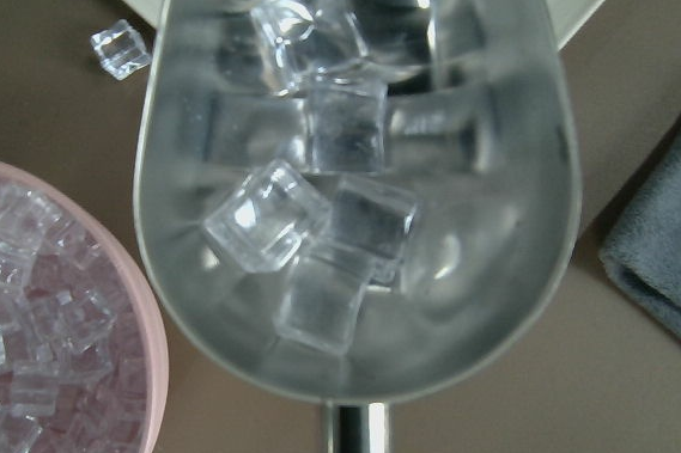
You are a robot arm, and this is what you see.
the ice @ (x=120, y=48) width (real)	2.8cm
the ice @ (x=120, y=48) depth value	32.5cm
